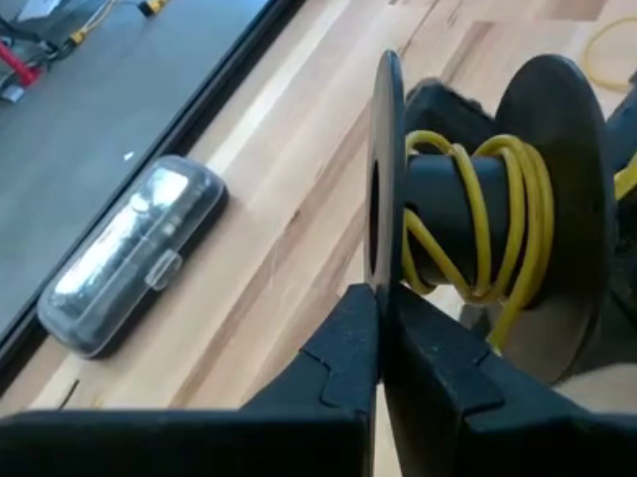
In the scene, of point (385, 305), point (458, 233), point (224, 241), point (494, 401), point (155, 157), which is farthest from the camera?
point (155, 157)

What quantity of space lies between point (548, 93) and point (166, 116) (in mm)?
1959

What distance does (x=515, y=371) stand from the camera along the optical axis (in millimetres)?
67

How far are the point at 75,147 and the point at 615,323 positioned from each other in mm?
2223

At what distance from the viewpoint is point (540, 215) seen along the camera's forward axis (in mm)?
114

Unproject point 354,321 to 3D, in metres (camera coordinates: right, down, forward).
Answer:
(0.006, 0.013, 0.085)

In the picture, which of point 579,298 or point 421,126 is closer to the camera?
point 579,298

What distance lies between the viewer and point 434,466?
0.227 ft

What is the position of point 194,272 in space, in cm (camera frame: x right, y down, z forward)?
(-8.8, 2.4, 37.5)

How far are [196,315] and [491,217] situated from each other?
273mm

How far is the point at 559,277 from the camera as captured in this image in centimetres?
11.1

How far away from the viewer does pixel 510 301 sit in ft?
0.39

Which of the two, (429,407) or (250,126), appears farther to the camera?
(250,126)

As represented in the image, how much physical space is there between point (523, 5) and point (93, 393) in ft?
1.35

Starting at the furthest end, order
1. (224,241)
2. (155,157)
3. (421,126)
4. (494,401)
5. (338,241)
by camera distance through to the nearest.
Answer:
(155,157)
(224,241)
(338,241)
(421,126)
(494,401)

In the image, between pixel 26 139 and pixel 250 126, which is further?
pixel 26 139

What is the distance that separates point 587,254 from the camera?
4.04 inches

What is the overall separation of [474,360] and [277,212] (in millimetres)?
310

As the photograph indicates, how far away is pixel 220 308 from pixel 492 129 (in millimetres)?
240

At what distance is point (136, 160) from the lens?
6.114 feet

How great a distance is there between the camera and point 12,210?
79.48 inches

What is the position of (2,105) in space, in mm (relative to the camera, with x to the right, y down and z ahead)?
(-1578, -666, 2591)

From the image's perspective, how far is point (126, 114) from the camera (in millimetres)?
2057
